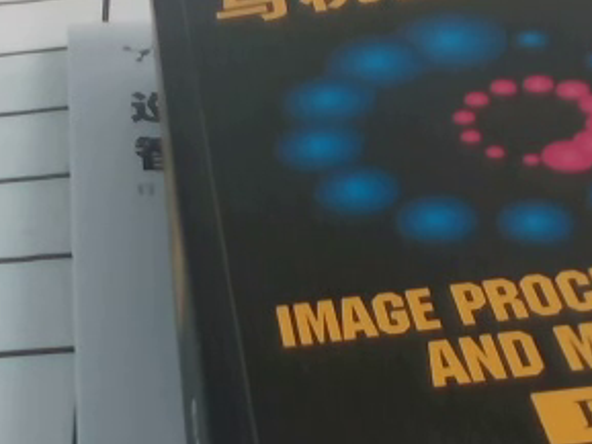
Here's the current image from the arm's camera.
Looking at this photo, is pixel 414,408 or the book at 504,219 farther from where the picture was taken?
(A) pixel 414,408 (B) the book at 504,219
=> B
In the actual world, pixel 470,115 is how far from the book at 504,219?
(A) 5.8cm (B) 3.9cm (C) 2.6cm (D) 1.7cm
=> B
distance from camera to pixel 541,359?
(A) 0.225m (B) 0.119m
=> A
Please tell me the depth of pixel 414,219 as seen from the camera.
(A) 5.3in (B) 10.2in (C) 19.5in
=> B
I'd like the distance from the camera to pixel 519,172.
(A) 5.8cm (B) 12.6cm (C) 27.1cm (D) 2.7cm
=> C
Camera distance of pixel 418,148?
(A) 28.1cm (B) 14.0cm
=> A
